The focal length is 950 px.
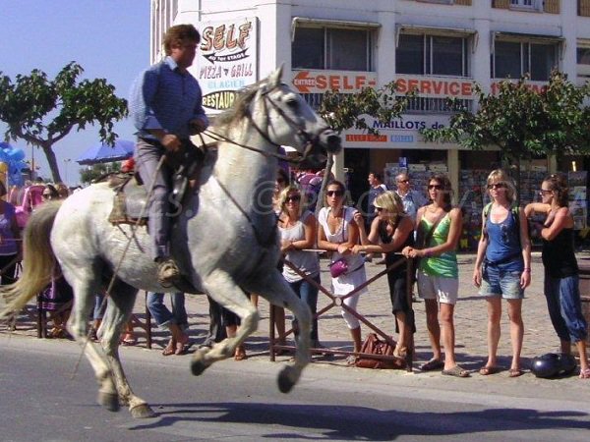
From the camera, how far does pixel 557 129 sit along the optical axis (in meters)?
24.4

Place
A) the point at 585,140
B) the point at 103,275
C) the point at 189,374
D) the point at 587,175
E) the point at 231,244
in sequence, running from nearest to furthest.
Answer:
the point at 231,244 → the point at 103,275 → the point at 189,374 → the point at 585,140 → the point at 587,175

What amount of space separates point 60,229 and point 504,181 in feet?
15.0

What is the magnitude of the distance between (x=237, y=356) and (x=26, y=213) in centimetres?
572

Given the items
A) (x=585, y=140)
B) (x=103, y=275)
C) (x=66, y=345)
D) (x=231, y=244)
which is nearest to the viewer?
(x=231, y=244)

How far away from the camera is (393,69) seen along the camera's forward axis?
91.8 ft

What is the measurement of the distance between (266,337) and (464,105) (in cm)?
1747

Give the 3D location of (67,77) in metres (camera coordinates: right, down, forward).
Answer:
(-6.74, -4.27, 28.17)

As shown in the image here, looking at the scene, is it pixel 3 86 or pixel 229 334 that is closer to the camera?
pixel 229 334

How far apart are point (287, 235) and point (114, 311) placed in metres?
3.23

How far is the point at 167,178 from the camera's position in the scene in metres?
7.53

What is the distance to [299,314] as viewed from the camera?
735cm

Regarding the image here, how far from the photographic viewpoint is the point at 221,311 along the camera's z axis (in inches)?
452

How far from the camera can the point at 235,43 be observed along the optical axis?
89.4 feet

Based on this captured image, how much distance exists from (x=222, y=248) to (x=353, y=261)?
411 cm

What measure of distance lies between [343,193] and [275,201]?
84cm

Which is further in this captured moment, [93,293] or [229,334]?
[229,334]

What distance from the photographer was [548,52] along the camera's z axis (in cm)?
3041

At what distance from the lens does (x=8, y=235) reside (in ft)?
45.8

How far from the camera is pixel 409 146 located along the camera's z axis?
28000 mm

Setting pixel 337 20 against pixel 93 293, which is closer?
pixel 93 293

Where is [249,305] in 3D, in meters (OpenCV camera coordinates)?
(-0.34, 0.63, 7.08)

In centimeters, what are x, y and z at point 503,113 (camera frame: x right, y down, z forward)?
(531, -274, 2417)
